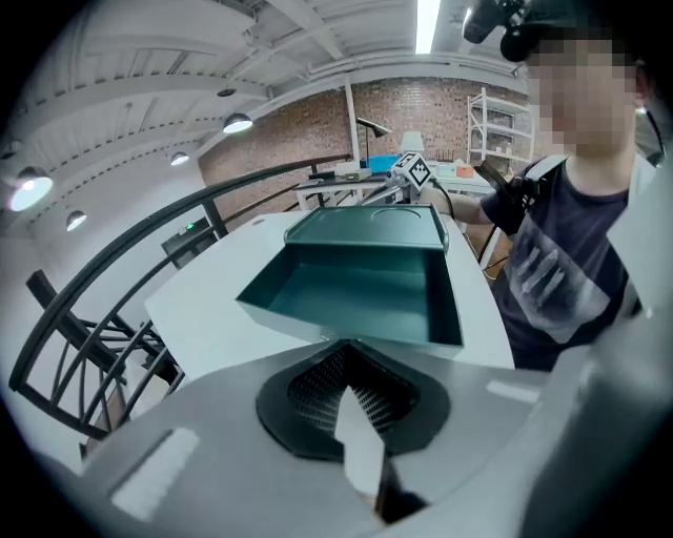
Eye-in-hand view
what depth is the spot at pixel [420, 206] at
Measure in inches. Just the number.
10.8

Am I right that the spot at pixel [430, 211] is closer to the camera than the spot at pixel [273, 187], or not?
Yes

What distance separates the spot at pixel [273, 187] from the spot at pixel [297, 275], in inches? Just the number.
165.3

From the camera's viewpoint, is the spot at pixel [351, 142] closer in than the spot at pixel [461, 185]?
No

distance from camera to the spot at pixel [297, 275], in inches? Just the number.
10.6

distance the spot at pixel [461, 185] and the spot at pixel [320, 148]
Measure in inches. Just the number.
123.0

what depth is the spot at pixel [320, 148] at
Measure in inches. Just the number.
115.9

I'm wondering how far the spot at pixel [420, 206] is from the spot at pixel [351, 142]. Measure in inches. Just the number.
137.2

